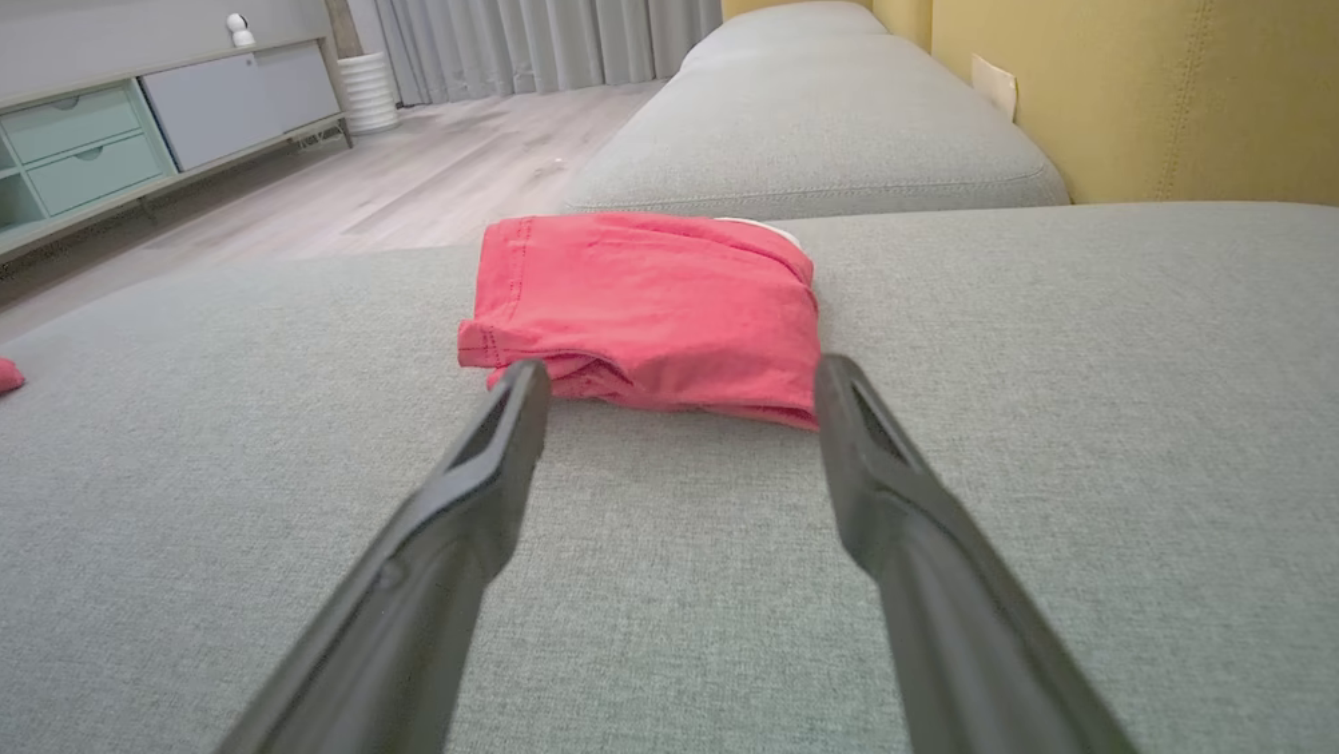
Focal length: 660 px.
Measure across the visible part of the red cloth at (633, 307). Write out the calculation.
True span ≈ 15.6 cm
Endpoints: (478, 289), (816, 330)
Apparent span = √((816 - 478)² + (330 - 289)²) = 340 px
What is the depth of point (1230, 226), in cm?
39.2
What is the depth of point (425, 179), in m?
2.355
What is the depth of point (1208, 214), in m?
0.415
